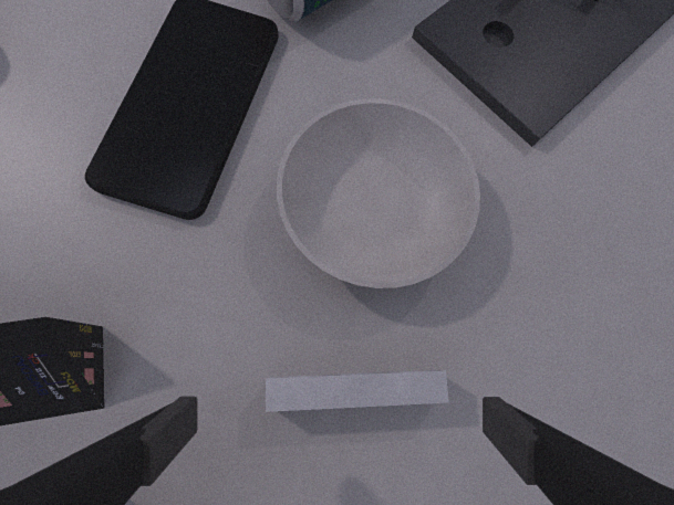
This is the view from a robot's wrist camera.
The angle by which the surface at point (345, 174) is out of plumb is 88°.
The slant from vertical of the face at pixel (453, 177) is 38°.
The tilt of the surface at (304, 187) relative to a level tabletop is 44°.
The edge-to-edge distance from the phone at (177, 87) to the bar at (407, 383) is 99 mm.
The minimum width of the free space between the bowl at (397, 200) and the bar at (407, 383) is 42 mm.
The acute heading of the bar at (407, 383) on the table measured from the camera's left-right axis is 2°.
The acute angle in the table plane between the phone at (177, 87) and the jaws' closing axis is 73°.
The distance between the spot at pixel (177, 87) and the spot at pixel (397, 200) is 149 mm.
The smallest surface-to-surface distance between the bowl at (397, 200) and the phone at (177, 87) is 42 mm.
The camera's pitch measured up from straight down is 16°.
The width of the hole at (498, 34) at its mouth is 21 mm.
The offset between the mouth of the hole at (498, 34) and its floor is 6 mm.
